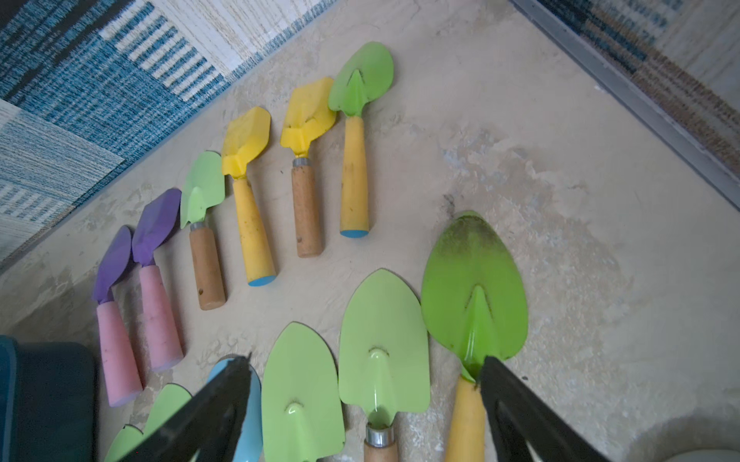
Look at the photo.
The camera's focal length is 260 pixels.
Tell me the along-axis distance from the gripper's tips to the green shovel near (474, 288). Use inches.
about 3.1 inches
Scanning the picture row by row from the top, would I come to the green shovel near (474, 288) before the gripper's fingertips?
yes
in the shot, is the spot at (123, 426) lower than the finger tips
yes
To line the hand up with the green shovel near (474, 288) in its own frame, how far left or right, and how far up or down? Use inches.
right by 2.8 inches, down by 0.9 inches
